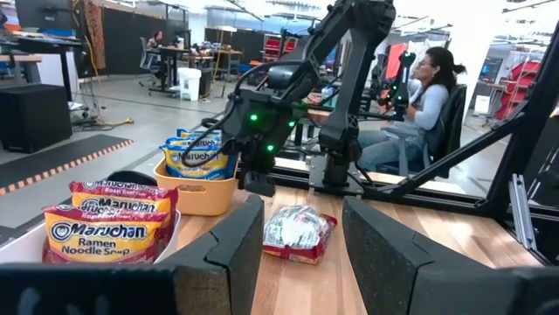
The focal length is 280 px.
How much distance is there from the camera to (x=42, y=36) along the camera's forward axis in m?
3.51

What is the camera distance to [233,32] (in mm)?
4981

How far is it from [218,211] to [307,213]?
16.4 cm

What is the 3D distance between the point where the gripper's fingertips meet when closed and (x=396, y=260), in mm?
46

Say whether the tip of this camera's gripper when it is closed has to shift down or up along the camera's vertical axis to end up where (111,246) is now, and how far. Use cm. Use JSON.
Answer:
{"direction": "down", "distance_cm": 7.6}

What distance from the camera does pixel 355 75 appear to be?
58.1 centimetres

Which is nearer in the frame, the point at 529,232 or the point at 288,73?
the point at 288,73

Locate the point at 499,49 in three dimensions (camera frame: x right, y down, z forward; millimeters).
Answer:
(3480, -1763, 4471)

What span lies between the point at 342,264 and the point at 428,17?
16.944ft

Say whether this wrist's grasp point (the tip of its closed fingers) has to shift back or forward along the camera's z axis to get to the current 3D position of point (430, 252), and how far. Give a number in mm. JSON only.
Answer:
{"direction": "back", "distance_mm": 46}

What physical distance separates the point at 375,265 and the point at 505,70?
5.89 meters

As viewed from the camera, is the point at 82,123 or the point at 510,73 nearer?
the point at 82,123

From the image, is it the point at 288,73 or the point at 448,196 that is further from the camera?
the point at 448,196

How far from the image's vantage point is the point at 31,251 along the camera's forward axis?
0.985ft

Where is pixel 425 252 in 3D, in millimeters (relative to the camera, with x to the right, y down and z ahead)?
(33, 21, 64)

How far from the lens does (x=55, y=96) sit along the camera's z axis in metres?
2.97

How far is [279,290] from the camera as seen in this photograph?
0.38m

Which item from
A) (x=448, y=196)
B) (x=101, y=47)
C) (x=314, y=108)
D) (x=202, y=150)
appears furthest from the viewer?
(x=101, y=47)

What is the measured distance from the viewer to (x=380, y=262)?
0.07 m

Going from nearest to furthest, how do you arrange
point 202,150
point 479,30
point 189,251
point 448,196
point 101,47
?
1. point 189,251
2. point 202,150
3. point 448,196
4. point 479,30
5. point 101,47

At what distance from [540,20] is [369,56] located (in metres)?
5.55

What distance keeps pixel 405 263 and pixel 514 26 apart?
5.93 m

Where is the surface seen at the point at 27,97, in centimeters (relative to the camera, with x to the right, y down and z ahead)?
(-244.1, -59.9, 269.1)

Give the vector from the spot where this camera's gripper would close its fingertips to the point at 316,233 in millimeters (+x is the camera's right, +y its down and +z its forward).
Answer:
(45, 96, 335)

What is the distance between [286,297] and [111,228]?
0.746ft

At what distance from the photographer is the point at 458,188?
728mm

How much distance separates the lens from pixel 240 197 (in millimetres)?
605
